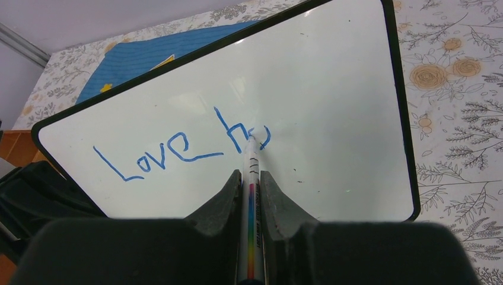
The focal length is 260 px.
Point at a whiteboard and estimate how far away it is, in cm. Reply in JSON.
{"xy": [296, 83], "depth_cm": 17.9}
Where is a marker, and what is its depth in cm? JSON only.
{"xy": [250, 259], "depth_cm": 8.5}
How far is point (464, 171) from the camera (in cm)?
26.4
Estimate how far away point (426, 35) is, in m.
0.342
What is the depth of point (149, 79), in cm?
19.1
